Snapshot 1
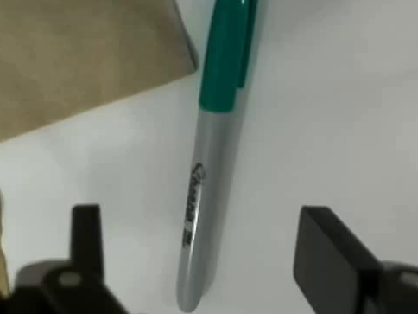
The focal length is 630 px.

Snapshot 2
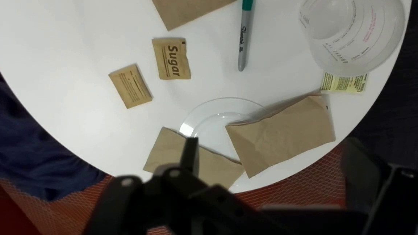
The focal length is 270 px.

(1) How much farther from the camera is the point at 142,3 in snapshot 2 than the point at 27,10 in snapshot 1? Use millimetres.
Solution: 143mm
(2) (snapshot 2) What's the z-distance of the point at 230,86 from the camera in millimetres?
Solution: 414mm
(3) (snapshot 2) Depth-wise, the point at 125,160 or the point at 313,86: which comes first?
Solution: the point at 313,86
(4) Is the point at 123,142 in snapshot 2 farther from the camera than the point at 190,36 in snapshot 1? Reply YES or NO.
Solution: YES
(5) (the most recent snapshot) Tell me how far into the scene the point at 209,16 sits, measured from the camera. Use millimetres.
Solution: 365mm
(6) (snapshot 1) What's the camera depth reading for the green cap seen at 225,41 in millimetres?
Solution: 223mm
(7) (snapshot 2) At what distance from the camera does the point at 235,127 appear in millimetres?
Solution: 428mm
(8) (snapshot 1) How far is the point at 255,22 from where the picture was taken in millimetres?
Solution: 230mm
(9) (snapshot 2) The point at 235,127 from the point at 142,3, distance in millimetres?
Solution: 225mm
